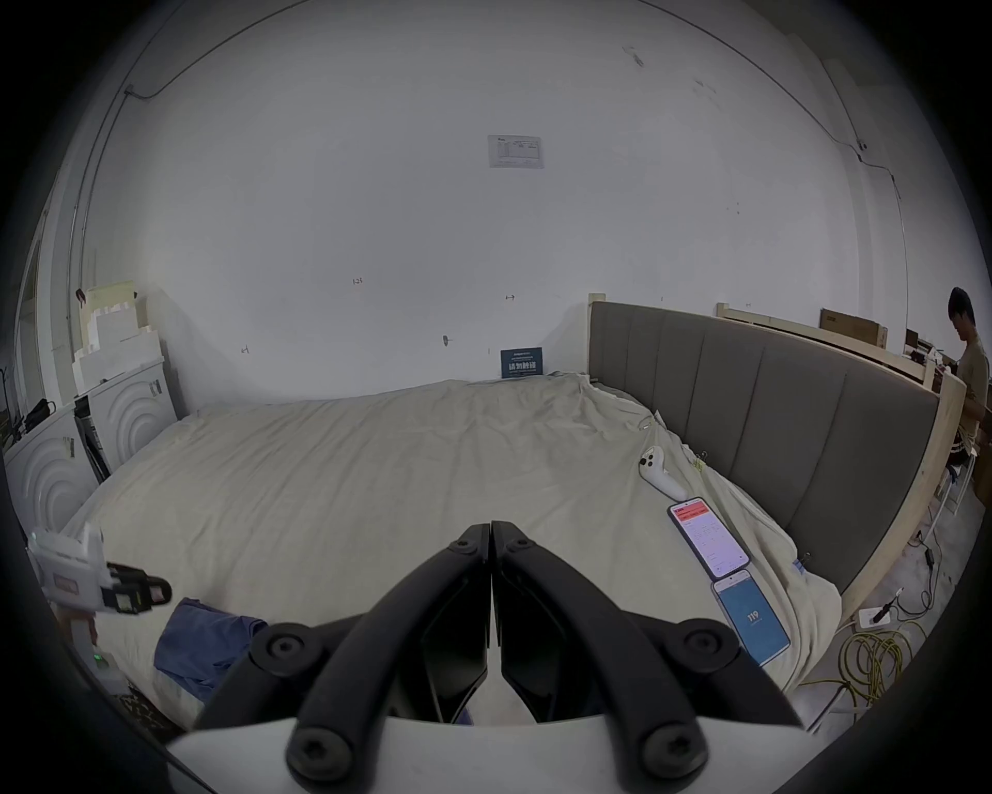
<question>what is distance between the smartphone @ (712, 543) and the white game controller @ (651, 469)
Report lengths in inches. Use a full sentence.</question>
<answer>Measured in 3D, the distance from the smartphone @ (712, 543) to the white game controller @ (651, 469) is 7.2 in.</answer>
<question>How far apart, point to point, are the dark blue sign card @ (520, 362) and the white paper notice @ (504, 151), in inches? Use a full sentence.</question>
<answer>The distance from the dark blue sign card @ (520, 362) to the white paper notice @ (504, 151) is 35.8 in.</answer>
